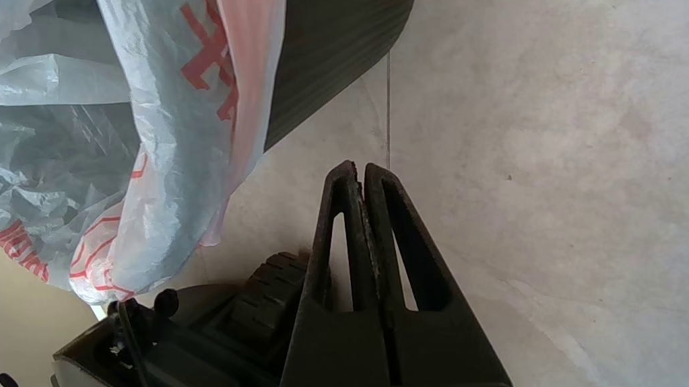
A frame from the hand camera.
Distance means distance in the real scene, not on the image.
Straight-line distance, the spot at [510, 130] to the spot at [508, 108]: 1.9 cm.
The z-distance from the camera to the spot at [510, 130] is 35.0 cm.
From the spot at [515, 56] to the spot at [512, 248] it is 17.3 cm.
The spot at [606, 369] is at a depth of 41.6 cm.
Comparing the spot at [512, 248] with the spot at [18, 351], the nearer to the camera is the spot at [512, 248].
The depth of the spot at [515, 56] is 32.1 cm.
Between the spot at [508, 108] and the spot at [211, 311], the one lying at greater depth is the spot at [211, 311].
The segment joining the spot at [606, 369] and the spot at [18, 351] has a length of 112.5 cm.
